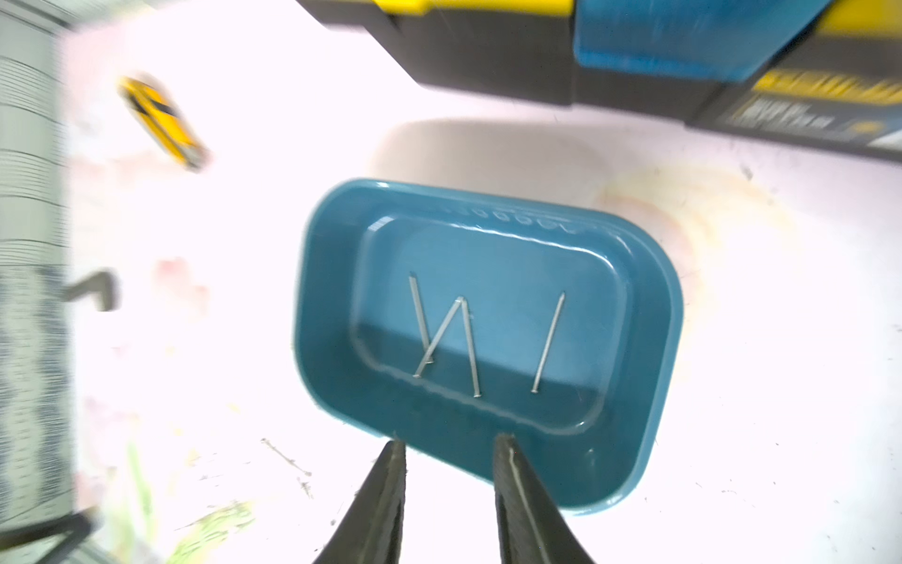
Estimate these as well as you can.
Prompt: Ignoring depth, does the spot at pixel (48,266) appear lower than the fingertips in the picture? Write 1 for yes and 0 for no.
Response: 0.

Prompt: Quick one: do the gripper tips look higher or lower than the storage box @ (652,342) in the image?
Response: The gripper tips are lower in the image.

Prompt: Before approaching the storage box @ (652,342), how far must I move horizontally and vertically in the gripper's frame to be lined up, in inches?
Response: It's 4.4 inches to the right and 0.8 inches down.

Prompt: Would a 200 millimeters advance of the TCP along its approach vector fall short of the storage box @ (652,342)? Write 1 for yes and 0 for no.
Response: 0

